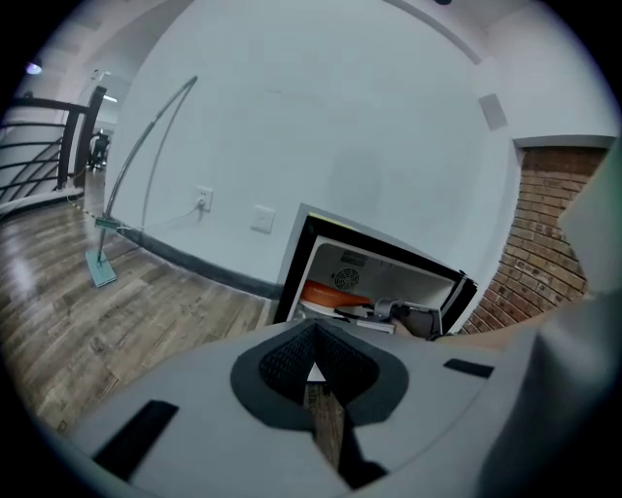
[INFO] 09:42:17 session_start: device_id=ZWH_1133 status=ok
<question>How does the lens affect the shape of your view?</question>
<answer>Strong fisheye distortion with dark corners</answer>
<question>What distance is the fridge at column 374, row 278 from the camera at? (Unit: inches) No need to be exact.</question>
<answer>I'd estimate 19 in.</answer>
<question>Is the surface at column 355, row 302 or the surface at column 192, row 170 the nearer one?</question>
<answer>The surface at column 355, row 302 is nearer.</answer>
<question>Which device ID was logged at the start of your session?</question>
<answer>ZWH_1133</answer>
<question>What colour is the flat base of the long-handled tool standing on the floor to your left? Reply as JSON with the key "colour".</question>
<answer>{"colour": "teal"}</answer>
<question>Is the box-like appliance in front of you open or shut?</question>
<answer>Open</answer>
